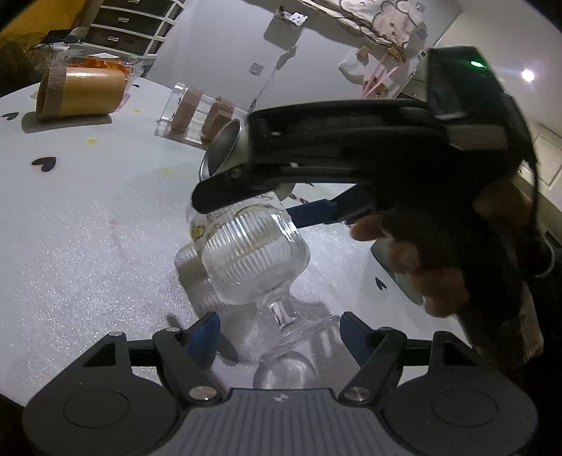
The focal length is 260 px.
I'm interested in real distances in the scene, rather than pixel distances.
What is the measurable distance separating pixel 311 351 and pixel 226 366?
7.6 centimetres

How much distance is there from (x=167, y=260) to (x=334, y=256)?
0.710ft

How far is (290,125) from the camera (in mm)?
86

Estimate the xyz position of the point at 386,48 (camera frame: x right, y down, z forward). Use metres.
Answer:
(0.508, -0.989, 0.878)

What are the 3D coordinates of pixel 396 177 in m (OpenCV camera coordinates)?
(0.049, -0.033, 0.100)

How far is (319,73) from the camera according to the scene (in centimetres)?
100.2

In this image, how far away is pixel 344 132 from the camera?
8.2 centimetres

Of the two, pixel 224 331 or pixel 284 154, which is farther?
pixel 224 331

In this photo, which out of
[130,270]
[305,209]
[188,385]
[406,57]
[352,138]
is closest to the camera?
[188,385]

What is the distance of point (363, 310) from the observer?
11.23 inches

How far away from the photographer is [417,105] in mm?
78

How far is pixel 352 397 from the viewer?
0.06 metres

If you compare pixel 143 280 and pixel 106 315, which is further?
pixel 143 280

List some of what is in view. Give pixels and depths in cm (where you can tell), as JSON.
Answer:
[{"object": "white table", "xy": [88, 218], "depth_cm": 16.3}, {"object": "clear ribbed stemmed glass cup", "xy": [253, 260]}]

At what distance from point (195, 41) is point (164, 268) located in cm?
120.5

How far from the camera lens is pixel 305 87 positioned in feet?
3.45

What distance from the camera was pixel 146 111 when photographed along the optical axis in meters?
0.35
